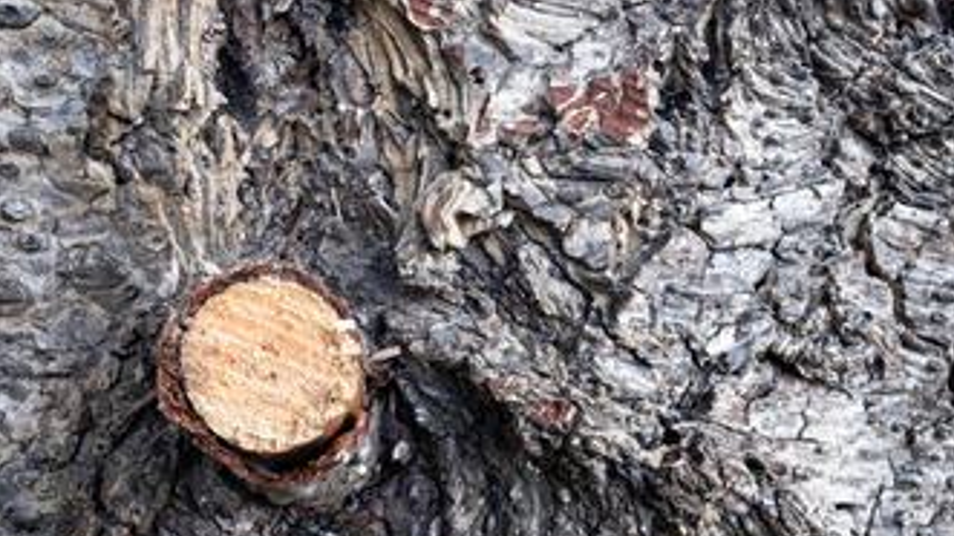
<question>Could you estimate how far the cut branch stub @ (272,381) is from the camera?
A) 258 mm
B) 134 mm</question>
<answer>A</answer>
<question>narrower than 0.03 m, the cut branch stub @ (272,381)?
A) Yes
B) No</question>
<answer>B</answer>
